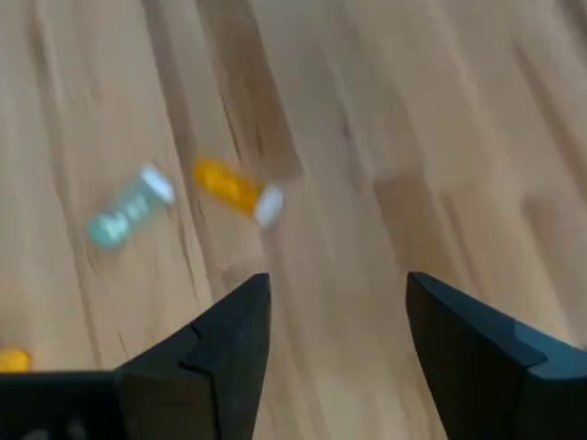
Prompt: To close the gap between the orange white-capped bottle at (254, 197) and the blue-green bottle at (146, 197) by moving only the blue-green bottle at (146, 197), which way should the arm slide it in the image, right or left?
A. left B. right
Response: B. right

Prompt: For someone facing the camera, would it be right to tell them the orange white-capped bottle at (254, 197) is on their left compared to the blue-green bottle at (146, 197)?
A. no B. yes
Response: B. yes

